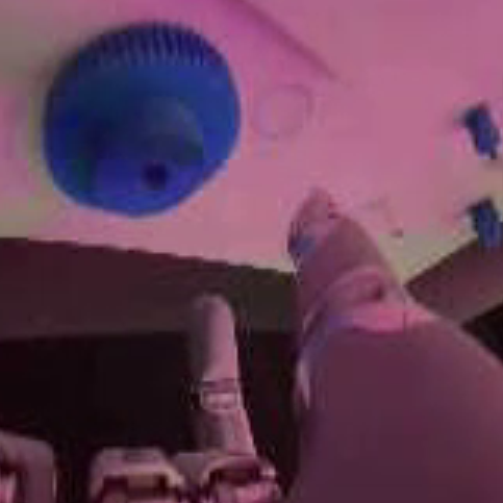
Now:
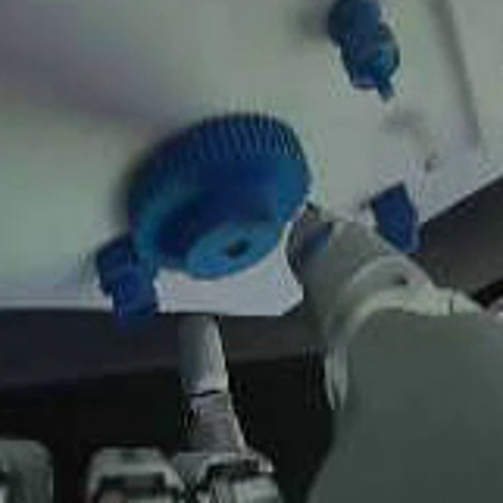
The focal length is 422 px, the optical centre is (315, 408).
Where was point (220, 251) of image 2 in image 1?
moved
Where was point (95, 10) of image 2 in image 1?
[369, 114]
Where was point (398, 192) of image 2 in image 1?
[487, 203]
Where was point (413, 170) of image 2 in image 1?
[499, 189]
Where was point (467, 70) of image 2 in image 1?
out of view
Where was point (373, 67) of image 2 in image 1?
[487, 144]
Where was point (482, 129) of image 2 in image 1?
out of view
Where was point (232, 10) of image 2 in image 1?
[423, 115]
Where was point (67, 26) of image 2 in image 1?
[355, 119]
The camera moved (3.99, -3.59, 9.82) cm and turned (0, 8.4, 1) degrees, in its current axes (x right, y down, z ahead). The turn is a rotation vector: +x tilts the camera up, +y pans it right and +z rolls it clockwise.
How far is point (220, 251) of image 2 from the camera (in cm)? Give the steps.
Same point in image 1: it moved, so can't triangulate
Depth ≈ 13.1 cm
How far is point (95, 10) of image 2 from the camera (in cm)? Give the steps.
Same point in image 1: (369, 114)
Lens distortion: too large to triangulate
Depth ≈ 6.1 cm
